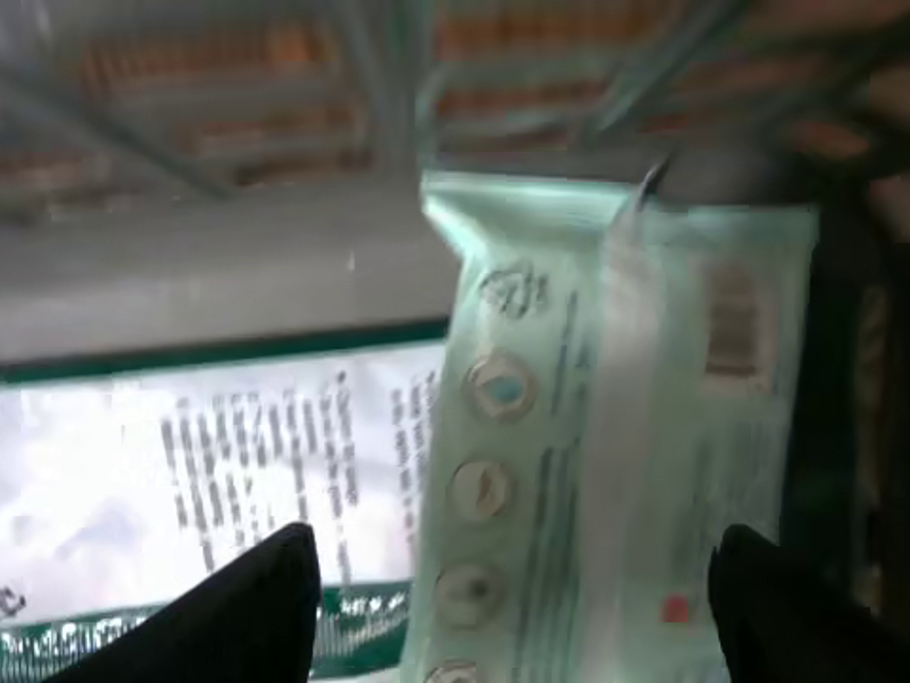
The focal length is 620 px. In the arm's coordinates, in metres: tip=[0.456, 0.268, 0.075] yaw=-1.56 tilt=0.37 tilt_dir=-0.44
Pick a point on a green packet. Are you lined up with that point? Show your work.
Green packet: pixel (603, 382)
Spot straight below the gripper: (489, 513)
Offset right in the picture ≈ 0.020 m
Offset up in the picture ≈ 0.024 m
Picture right, in the arm's axes = (cos(yaw), sin(yaw)) = (cos(-1.56), sin(-1.56)) = (0.011, -1.000)
Picture up, in the arm's axes = (-sin(yaw), cos(yaw)) = (1.000, 0.011)
Move = offset right × picture right + offset up × picture up = 0.020 × (0.011, -1.000) + 0.024 × (1.000, 0.011) = (0.024, -0.020) m
Target = tip + move = (0.456, 0.268) + (0.024, -0.020) = (0.480, 0.248) m
Distance to move = √(0.024² + (-0.020)²) = 0.031 m
Lined up (within 0.02 m)? 0.031 ≥ 0.02, so no
